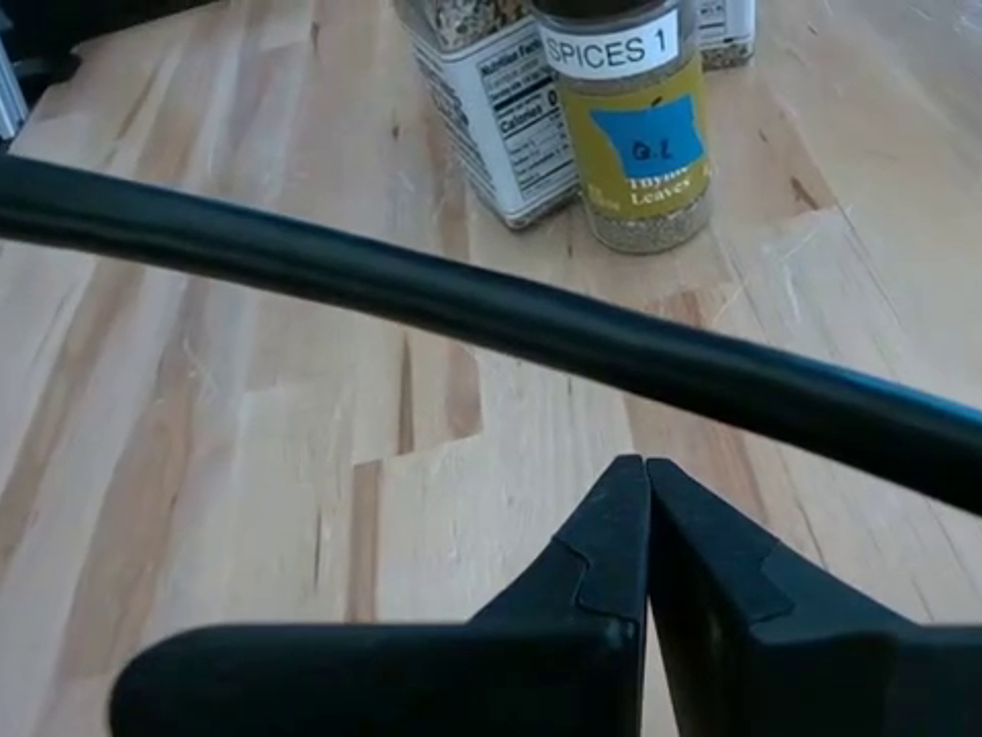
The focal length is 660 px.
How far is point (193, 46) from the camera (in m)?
0.406
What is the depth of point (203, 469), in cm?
21.4
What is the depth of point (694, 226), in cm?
22.3
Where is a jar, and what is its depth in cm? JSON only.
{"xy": [618, 41], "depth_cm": 16.4}
